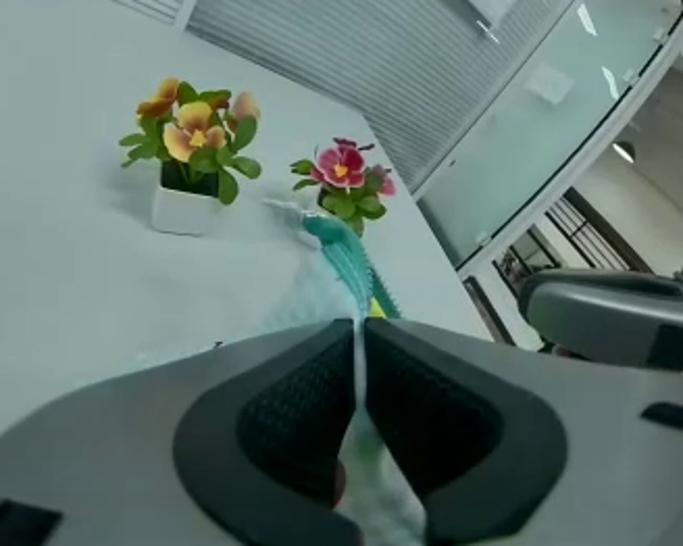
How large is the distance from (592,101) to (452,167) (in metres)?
1.062

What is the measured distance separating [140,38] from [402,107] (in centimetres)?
83.0

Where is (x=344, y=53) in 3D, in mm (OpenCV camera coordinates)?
(4, -626, 754)

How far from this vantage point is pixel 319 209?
364mm

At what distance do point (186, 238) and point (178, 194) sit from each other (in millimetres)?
68

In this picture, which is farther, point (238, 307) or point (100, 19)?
point (100, 19)

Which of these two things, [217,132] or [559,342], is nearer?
[559,342]

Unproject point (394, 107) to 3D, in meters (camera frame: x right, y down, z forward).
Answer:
(0.184, -0.559, 0.959)

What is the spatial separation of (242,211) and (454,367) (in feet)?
1.171

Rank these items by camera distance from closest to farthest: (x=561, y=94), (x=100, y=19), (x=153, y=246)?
(x=153, y=246)
(x=100, y=19)
(x=561, y=94)

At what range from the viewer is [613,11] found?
43.05 inches

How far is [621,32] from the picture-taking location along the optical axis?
1.109m

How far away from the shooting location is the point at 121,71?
37.7 centimetres

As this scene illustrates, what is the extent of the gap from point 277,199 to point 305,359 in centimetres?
38.0

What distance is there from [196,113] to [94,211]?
148 millimetres

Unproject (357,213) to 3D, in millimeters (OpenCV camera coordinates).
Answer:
(18, -67, 357)

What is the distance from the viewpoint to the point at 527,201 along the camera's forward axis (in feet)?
5.844

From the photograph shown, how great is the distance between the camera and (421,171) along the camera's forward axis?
50.12 inches

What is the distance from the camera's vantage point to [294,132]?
0.581m

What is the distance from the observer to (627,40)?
3.615ft

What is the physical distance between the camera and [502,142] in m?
1.839

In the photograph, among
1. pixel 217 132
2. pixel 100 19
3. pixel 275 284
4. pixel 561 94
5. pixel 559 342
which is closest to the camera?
pixel 559 342
